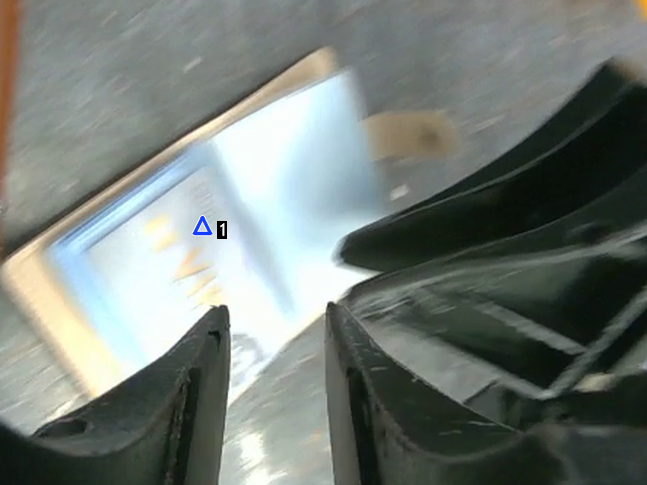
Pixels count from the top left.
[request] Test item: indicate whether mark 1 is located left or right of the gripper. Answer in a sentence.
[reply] Aligning the TCP with mark 1 requires a shift to the left.
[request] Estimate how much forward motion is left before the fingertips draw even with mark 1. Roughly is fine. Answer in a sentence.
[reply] The along-axis distance from the fingertips to mark 1 works out to 0.06 m.
